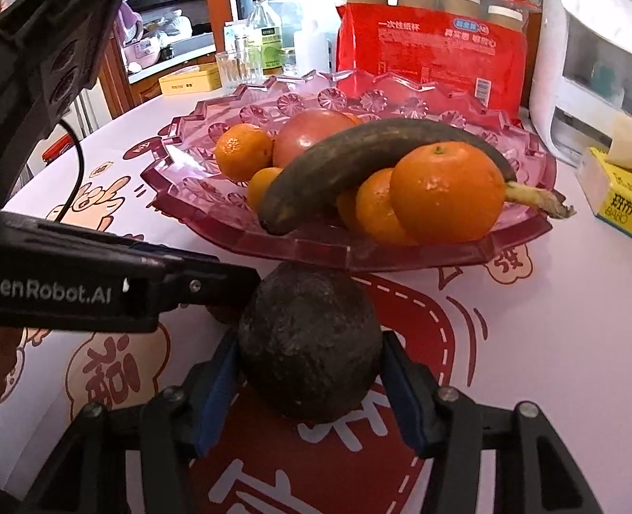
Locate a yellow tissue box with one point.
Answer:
(628, 209)

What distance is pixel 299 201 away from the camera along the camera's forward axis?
0.133 metres

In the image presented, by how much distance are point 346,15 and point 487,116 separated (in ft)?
0.843

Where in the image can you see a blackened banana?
(357, 156)

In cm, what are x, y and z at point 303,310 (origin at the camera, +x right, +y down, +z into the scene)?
(-0.4, 1.8, 9.6)

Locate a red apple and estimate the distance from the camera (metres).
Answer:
(309, 132), 0.174 metres

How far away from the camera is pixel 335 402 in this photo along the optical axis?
0.281 ft

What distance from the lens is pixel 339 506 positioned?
0.089 meters

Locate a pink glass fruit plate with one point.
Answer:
(452, 257)

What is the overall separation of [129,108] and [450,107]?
138.2 cm

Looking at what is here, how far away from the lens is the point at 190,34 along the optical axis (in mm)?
1240

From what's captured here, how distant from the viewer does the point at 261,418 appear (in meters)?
0.118

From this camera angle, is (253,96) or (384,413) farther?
(253,96)

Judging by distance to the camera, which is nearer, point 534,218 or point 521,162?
point 534,218

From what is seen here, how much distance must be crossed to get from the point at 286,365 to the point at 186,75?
25.94 inches

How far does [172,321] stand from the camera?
0.154 metres

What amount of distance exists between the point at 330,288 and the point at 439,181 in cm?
5.3

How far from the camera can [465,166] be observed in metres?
0.087

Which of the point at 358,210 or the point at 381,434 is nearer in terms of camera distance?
the point at 381,434

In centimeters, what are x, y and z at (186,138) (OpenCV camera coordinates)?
(-9.5, -8.7, 18.6)

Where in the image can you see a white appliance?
(605,89)

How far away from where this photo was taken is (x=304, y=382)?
8.6cm

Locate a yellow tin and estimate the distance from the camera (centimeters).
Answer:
[190,80], 50.7 centimeters
